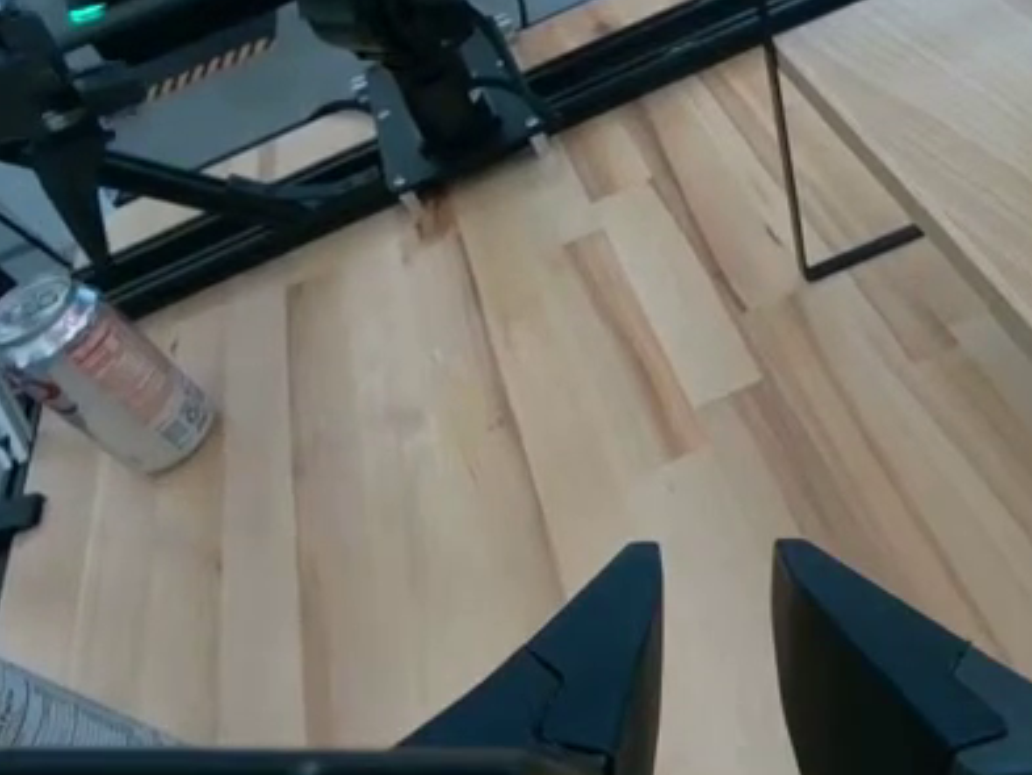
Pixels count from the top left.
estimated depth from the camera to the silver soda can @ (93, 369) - 19 inches
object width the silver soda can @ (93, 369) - 3 inches
